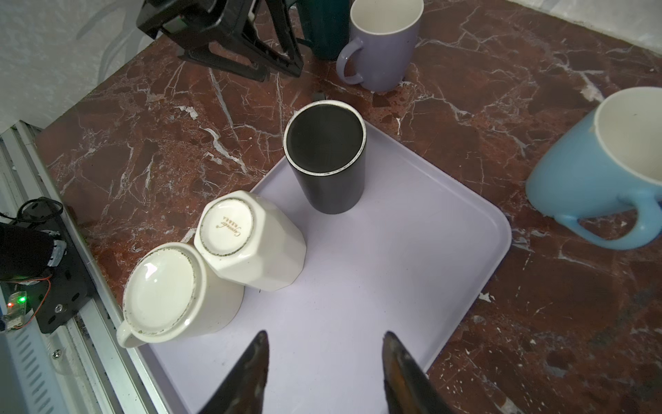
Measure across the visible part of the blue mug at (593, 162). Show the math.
Real span ≈ 10.3 cm
Endpoints: (593, 110), (593, 243)
Span in the image = 243 − 110 = 133 px
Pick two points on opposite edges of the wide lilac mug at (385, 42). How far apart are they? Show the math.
Real span ≈ 8.4 cm
Endpoints: (350, 33), (413, 50)
Span in the image = √((413 − 350)² + (50 − 33)²) = 65 px
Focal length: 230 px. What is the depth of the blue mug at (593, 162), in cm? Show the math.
Distance from the camera = focal length × real span ÷ span in the image = 230 × 10.3 ÷ 133 = 17.8 cm
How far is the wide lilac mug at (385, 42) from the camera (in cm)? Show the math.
Distance from the camera = focal length × real span ÷ span in the image = 230 × 8.4 ÷ 65 = 29.7 cm
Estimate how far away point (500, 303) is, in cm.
24.0
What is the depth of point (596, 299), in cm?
23.0
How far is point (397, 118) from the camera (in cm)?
33.2
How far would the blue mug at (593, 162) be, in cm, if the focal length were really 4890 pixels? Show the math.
Distance from the camera = focal length × real span ÷ span in the image = 4890 × 10.3 ÷ 133 = 378.7 cm
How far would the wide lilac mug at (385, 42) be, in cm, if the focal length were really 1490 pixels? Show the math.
Distance from the camera = focal length × real span ÷ span in the image = 1490 × 8.4 ÷ 65 = 192.6 cm
